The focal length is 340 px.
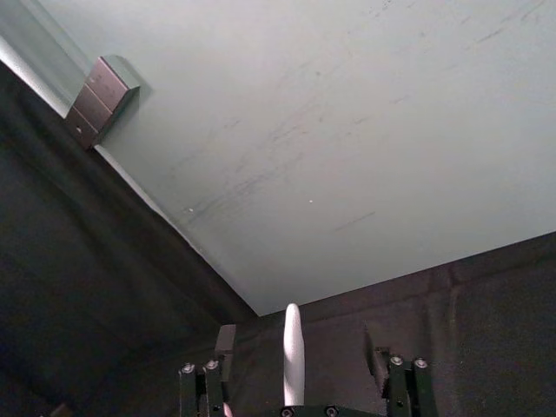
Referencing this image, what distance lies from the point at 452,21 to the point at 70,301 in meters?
0.944

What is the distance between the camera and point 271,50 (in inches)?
23.94

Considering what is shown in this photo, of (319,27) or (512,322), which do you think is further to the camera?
(319,27)

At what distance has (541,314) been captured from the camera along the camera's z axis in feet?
0.893

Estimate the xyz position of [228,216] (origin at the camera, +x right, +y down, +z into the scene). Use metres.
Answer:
(-0.126, 0.020, 0.882)

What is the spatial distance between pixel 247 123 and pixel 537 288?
22.23 inches

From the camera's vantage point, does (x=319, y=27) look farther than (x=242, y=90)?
No

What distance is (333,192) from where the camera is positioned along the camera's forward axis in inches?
28.84

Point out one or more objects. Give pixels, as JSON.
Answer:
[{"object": "spoon", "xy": [293, 352]}]

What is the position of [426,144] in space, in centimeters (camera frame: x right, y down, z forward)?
(26.5, -11.4, 60.6)

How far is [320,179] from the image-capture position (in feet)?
2.381

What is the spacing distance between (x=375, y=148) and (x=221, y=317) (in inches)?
25.42

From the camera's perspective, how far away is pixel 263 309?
1.056 meters

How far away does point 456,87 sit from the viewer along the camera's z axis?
539 mm

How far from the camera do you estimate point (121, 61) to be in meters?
0.723

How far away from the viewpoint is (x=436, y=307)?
13.50 inches

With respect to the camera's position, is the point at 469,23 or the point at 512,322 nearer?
the point at 512,322

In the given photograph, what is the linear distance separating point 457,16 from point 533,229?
0.407 meters
